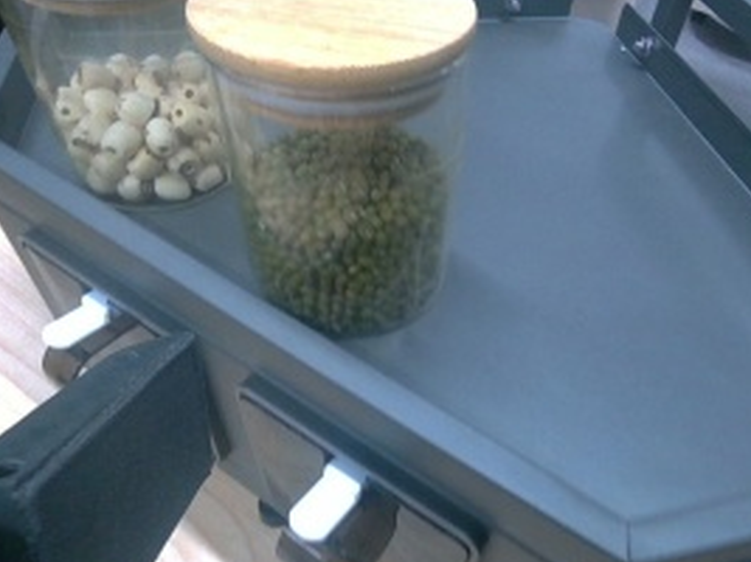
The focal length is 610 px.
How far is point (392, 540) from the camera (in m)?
0.178
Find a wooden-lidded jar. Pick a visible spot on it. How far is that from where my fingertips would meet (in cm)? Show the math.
Where the fingertips would meet: at (488, 348), depth ≈ 11.2 cm
Wooden-lidded jar: at (336, 51), depth ≈ 12.6 cm
Forward = object depth - fingertip depth = 12.6 - 11.2 = 1.4 cm
Right of the fingertips ≈ -3.0 cm
Down from the fingertips ≈ -6.0 cm
Distance = sqrt(forward^2 + right^2 + down^2) = sqrt(1.4^2 + (-3.0)^2 + (-6.0)^2) = 6.9 cm
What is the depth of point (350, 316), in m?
0.171
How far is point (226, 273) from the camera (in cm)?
19.5
